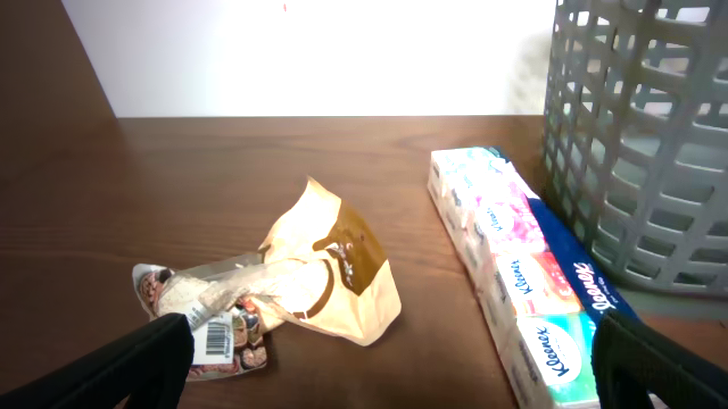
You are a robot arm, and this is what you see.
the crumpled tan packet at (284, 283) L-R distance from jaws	Left: 6.0 cm.
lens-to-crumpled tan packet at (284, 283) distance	27.6 cm.
